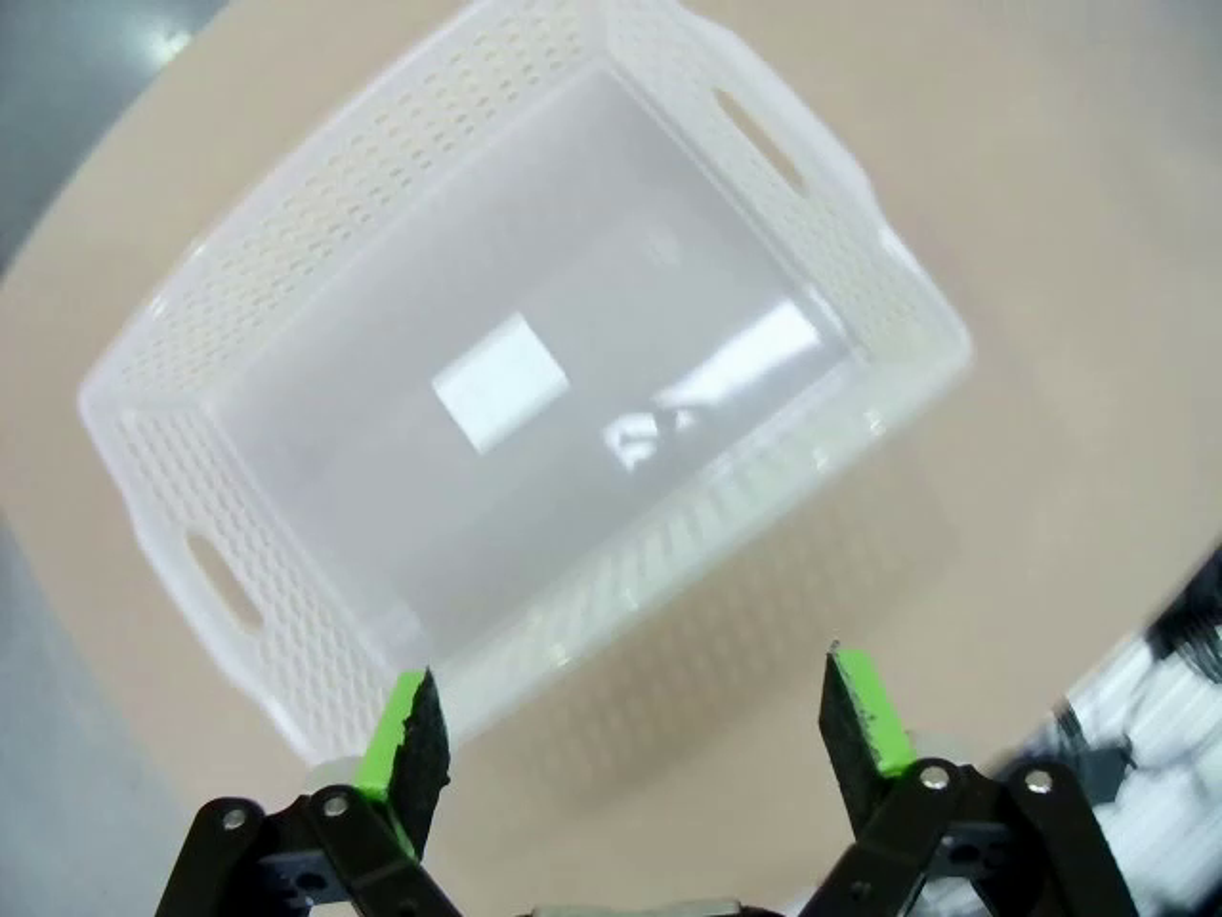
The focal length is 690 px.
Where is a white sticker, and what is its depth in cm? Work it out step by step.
Location: (506, 377)
Opposite edges: (453, 419), (546, 349)
Size in pixels = √((546 - 453)² + (419 - 349)²) = 116 px
Actual size ≈ 5.1 cm
Depth = focal length · actual size / size in pixels = 690 · 5.1 / 116 = 30.3 cm
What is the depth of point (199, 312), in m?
0.25
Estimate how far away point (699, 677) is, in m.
0.30
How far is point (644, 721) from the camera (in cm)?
30.3
